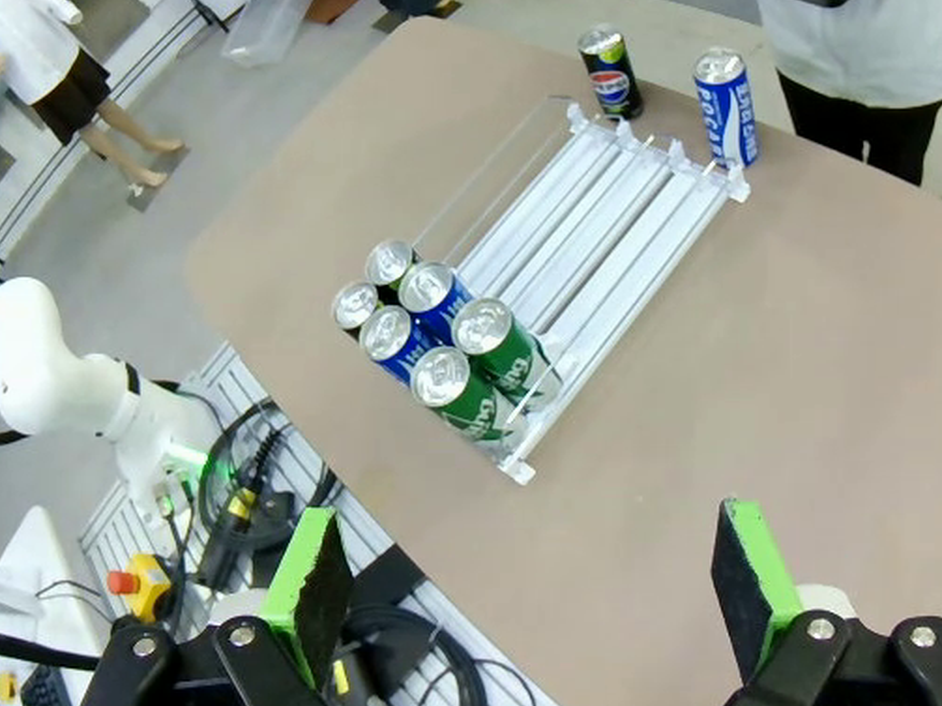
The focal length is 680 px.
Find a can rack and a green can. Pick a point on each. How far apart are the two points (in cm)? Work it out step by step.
Can rack: pixel (579, 214), depth ≈ 74.5 cm
Green can: pixel (446, 386), depth ≈ 52.6 cm
Gap across the image ≈ 19.9 cm
Depth gap = 74.5 − 52.6 = 21.9 cm
Distance = √(gap across the image² + depth gap²) = √(19.9² + 21.9²) = 29.6 cm
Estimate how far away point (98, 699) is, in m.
0.070
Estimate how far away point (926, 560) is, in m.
0.462
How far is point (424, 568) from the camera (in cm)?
60.9
